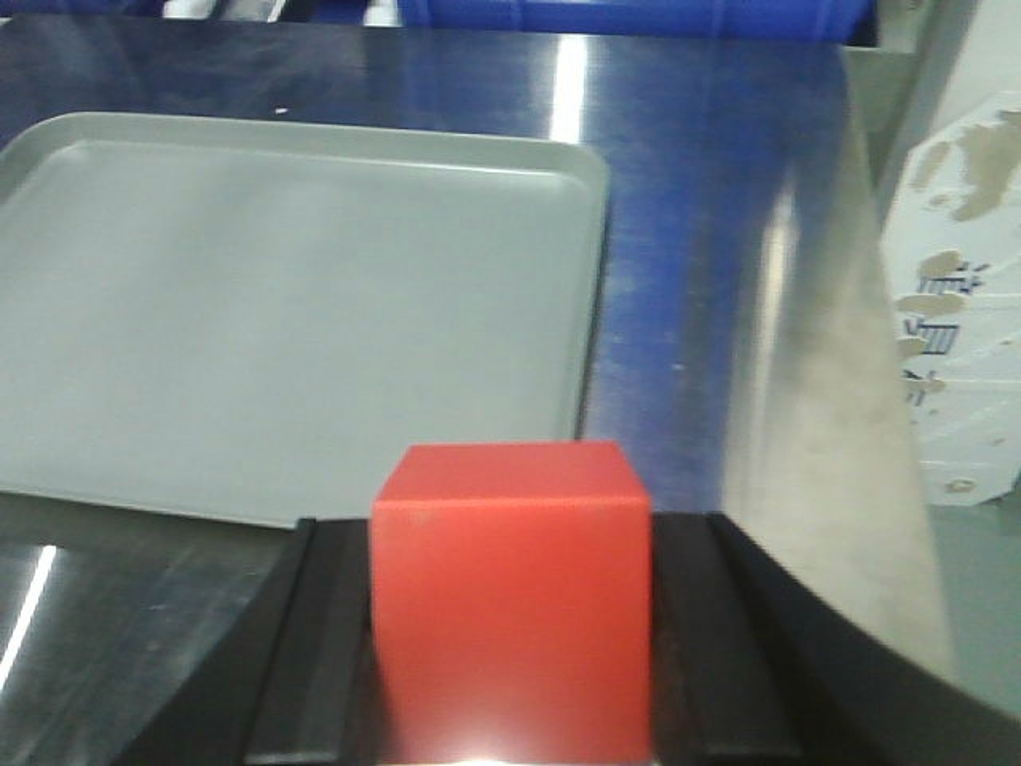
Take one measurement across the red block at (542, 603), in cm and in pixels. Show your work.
Real size ~ 3.3 cm
Endpoints: (373, 605), (652, 603)
Size in the image = sqrt((652 - 373)**2 + (605 - 603)**2) = 279 px
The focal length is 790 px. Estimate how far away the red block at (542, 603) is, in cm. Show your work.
Depth = focal length * real size / size in the image = 790 * 3.3 / 279 = 9.3 cm
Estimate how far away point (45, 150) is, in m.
0.438
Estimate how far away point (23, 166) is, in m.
0.428
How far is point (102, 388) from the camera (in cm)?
33.5
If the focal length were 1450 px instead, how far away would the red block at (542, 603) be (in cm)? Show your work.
Depth = focal length * real size / size in the image = 1450 * 3.3 / 279 = 17.2 cm
